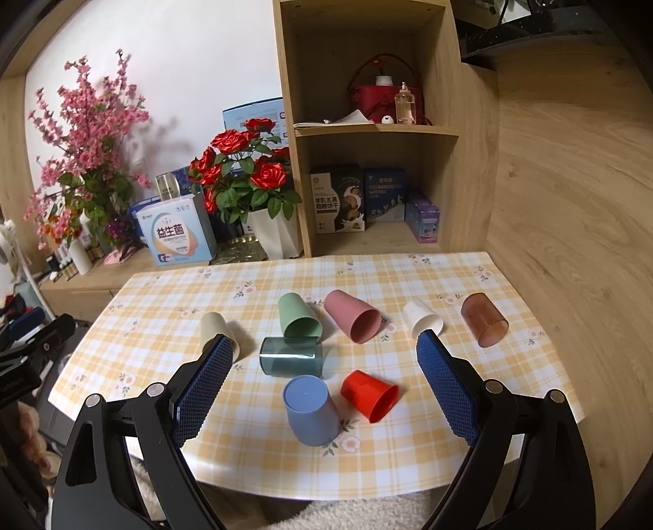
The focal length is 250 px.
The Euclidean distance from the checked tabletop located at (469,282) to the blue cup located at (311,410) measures 51 centimeters.
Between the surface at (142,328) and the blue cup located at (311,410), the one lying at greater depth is the surface at (142,328).
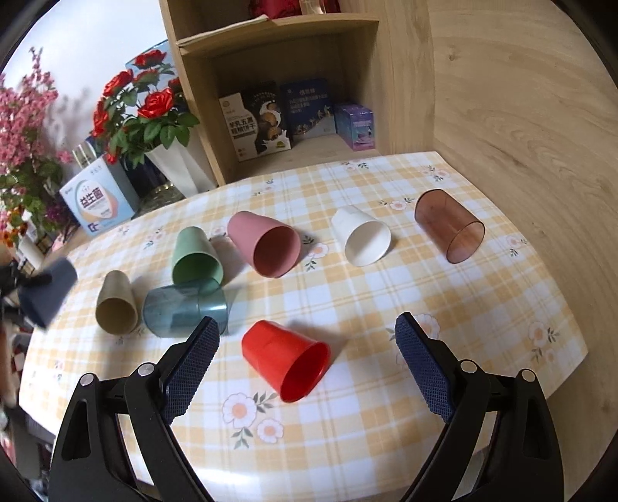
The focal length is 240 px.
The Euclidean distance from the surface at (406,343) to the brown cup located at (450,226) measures 22 centimeters.
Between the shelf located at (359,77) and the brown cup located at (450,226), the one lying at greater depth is the shelf.
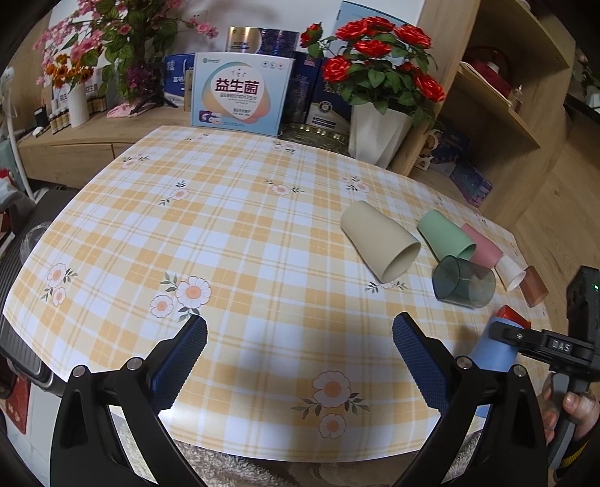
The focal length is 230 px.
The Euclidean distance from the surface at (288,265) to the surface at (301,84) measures 62 centimeters.
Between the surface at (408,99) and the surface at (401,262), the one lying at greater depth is the surface at (408,99).
